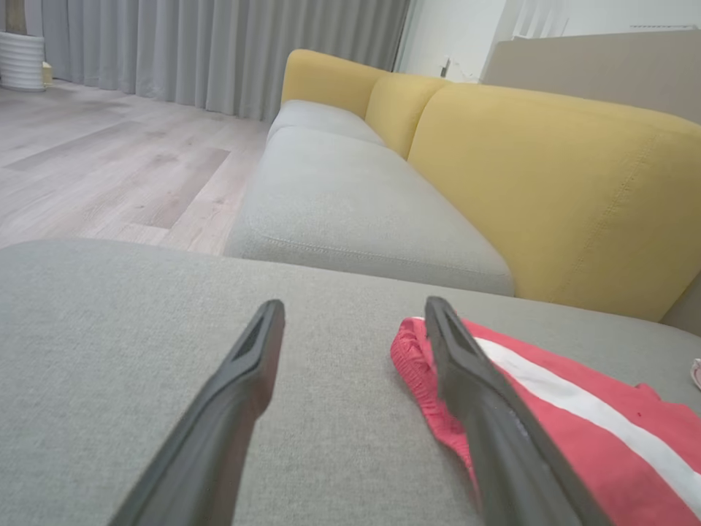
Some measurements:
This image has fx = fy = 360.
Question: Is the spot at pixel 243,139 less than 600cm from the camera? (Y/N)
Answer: Y.

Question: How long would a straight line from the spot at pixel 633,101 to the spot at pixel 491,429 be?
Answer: 119.9cm

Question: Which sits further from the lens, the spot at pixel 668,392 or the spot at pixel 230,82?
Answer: That's the spot at pixel 230,82.

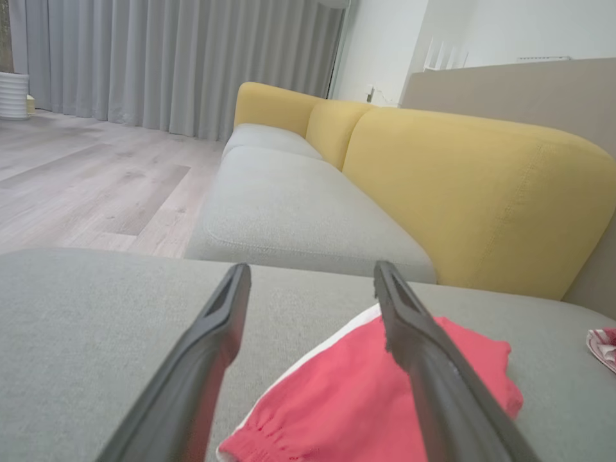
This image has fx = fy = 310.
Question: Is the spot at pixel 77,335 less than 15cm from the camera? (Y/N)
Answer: N.

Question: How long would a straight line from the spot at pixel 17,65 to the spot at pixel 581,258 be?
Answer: 422.2cm

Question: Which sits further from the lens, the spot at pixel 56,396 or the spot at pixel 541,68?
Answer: That's the spot at pixel 541,68.

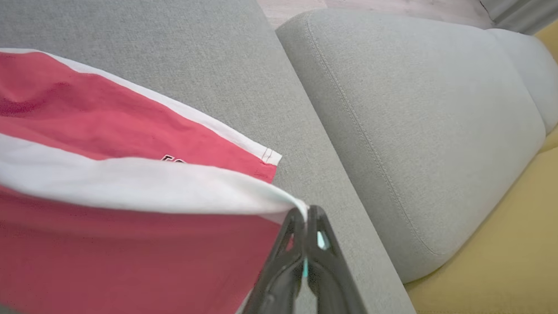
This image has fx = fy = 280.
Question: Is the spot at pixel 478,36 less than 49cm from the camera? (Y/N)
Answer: N.

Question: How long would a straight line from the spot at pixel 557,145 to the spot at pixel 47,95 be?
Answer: 154.9cm

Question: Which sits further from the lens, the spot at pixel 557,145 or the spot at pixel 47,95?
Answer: That's the spot at pixel 557,145.

